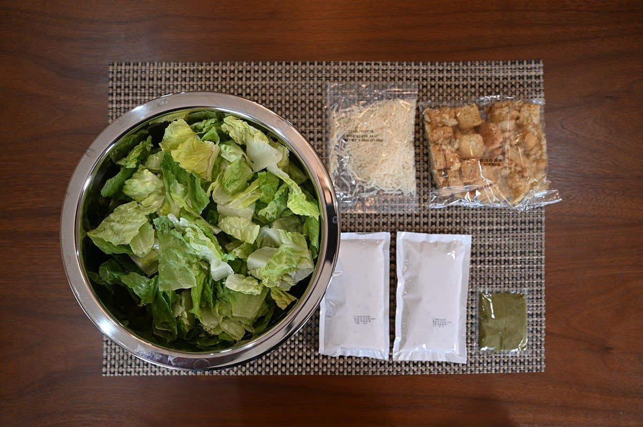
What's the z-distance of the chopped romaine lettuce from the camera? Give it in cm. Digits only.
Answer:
51.5
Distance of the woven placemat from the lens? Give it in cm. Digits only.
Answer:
63.0
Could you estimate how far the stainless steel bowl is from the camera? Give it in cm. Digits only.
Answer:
50.9
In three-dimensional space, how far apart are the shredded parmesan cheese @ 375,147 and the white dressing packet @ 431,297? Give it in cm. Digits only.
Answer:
17.3
